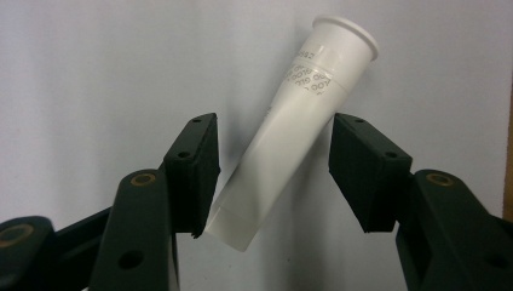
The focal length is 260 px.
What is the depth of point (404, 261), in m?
0.068
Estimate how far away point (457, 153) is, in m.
0.114
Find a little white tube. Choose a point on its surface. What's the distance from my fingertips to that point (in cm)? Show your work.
Where the fingertips would meet: at (279, 150), depth ≈ 11.2 cm
Little white tube: at (336, 52), depth ≈ 8.7 cm
Ahead = object depth − fingertip depth = 8.7 − 11.2 = -2.5 cm
Right of the fingertips ≈ 1.7 cm
Down from the fingertips ≈ -3.3 cm
Distance = √(ahead² + right² + down²) = √((-2.5)² + 1.7² + (-3.3)²) = 4.5 cm
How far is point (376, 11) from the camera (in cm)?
10.9
